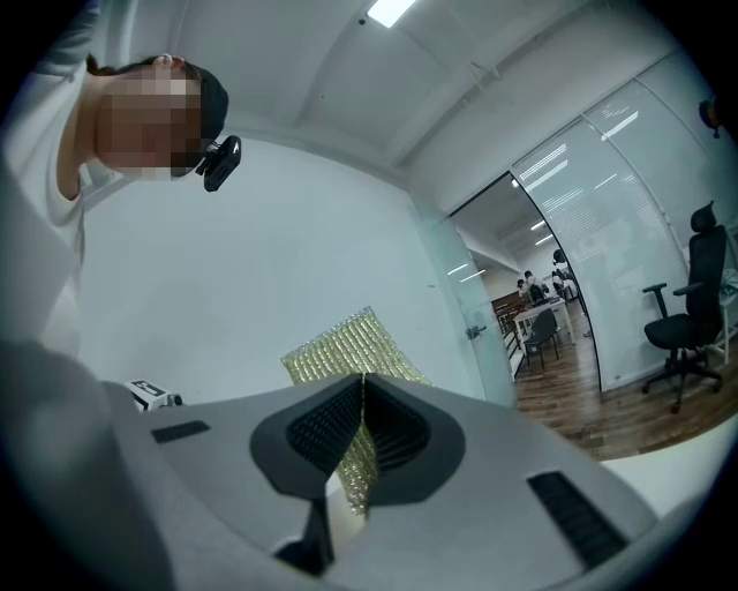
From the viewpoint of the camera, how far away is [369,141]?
1.902m

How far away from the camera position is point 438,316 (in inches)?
45.09

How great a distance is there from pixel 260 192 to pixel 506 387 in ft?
7.606

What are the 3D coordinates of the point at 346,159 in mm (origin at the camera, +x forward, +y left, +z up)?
(1734, 244, 1511)

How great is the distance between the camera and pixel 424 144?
207.9 cm

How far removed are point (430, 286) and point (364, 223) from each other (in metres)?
0.644

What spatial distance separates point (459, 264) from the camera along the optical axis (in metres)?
1.558

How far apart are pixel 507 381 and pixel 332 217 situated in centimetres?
200.6

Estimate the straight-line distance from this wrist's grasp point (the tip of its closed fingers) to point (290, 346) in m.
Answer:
0.575

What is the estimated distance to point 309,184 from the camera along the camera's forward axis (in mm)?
964

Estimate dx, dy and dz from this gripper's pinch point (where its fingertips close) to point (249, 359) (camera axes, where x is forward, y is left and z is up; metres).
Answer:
(0.389, 0.387, -0.178)

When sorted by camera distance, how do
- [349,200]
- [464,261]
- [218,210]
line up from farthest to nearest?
[464,261] → [349,200] → [218,210]

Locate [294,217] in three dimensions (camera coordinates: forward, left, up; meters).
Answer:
(0.810, 0.370, 0.370)

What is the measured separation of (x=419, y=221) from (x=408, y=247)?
49.3 cm

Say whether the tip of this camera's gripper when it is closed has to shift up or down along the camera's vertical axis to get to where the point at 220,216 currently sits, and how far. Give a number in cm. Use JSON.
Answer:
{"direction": "up", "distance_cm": 37.6}

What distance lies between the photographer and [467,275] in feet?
5.137

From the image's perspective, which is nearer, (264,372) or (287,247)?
(264,372)

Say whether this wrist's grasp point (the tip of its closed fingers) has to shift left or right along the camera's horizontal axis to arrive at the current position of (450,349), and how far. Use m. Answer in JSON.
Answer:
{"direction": "right", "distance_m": 0.569}

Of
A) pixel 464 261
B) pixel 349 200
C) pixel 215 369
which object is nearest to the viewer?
pixel 215 369

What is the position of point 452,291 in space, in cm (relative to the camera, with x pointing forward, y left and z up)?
(137.3, -71.1, -0.8)

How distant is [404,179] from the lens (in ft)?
7.784

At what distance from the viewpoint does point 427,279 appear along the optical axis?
123.5 centimetres

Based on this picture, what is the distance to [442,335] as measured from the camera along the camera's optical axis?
3.589 feet

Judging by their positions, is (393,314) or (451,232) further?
(451,232)

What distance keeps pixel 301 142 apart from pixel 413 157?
1739 millimetres

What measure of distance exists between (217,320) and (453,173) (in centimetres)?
263.7

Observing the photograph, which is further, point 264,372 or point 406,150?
point 406,150
